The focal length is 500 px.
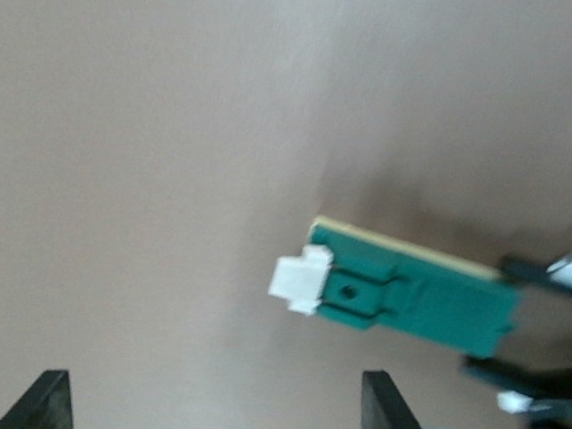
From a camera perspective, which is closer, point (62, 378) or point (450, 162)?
point (62, 378)

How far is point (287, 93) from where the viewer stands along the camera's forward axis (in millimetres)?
294

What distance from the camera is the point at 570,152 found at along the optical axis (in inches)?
11.12

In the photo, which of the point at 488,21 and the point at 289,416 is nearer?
the point at 488,21

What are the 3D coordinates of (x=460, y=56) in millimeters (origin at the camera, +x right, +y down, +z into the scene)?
(94, -86, 276)

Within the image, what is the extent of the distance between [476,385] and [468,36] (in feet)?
0.70

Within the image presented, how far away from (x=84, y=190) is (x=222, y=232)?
10.0 cm

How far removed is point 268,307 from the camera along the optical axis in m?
0.33

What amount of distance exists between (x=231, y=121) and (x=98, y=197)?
0.352 feet

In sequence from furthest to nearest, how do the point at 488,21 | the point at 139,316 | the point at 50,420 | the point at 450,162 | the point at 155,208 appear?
the point at 139,316
the point at 155,208
the point at 450,162
the point at 488,21
the point at 50,420

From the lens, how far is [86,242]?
13.37 inches

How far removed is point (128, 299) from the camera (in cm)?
34.7

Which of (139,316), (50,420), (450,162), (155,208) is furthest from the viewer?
(139,316)

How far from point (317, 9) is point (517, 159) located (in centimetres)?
13.9

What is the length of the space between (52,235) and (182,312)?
0.356 ft

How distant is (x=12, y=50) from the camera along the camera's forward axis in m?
0.31

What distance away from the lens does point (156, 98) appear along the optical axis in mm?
306

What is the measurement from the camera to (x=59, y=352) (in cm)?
36.9

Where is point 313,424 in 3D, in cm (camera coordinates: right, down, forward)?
(1.9, 14.7, 35.3)

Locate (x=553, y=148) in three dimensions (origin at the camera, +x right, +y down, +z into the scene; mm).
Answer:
(145, -36, 283)

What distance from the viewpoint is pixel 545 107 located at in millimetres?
278

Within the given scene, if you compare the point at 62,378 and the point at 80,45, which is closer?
the point at 62,378

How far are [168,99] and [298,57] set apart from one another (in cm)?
8.4
